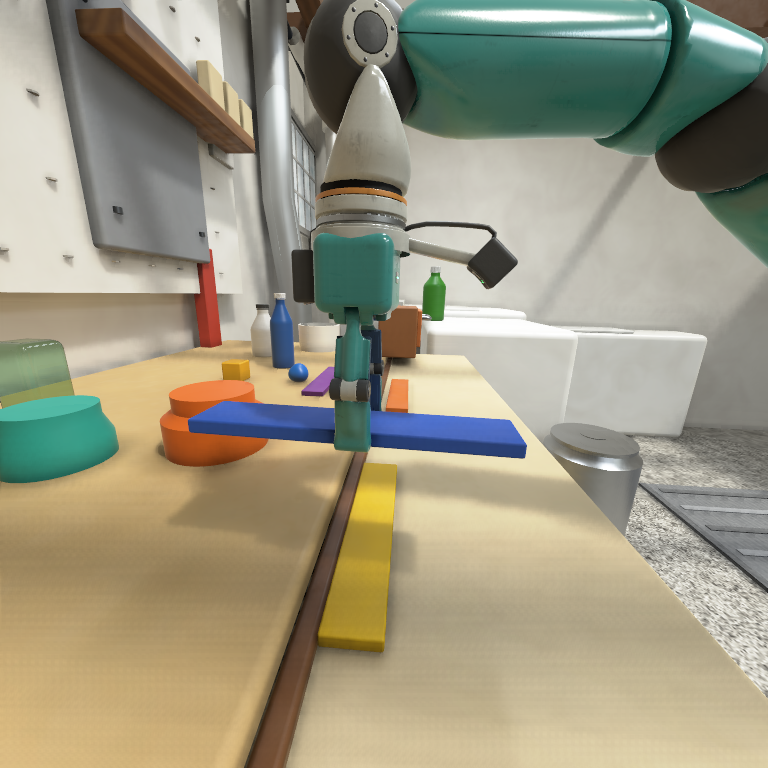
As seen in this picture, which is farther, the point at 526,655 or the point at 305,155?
the point at 305,155

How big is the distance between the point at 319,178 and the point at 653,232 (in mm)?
2690

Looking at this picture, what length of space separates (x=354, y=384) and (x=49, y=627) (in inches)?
10.50

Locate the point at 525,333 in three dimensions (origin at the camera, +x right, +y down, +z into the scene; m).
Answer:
(0.655, -0.234, 1.525)

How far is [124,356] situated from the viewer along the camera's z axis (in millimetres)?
1027

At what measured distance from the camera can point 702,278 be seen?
2.65 m

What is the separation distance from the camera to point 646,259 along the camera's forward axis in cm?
265.0

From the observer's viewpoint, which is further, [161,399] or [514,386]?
[514,386]

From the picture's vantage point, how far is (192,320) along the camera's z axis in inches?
52.87

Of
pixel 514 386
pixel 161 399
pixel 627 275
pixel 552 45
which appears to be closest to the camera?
pixel 552 45

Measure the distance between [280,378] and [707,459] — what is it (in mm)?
3052

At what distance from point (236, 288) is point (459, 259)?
1.55 m

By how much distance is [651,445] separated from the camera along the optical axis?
257.8 centimetres

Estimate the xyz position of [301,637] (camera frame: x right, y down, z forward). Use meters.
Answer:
(-0.061, 0.186, 0.242)

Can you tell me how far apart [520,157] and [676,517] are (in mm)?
2614

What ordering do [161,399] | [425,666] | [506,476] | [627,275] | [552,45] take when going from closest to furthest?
[552,45] → [425,666] → [506,476] → [161,399] → [627,275]

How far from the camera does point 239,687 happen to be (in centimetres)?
19.3

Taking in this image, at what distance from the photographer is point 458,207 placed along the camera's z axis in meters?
2.65

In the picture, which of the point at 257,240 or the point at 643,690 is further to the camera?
the point at 257,240

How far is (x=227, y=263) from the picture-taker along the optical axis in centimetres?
144.8

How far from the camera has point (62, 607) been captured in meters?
0.24

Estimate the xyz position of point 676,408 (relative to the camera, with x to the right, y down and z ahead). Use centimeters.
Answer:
(233.9, 19.6, 263.5)

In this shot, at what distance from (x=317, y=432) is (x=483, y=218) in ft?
9.52
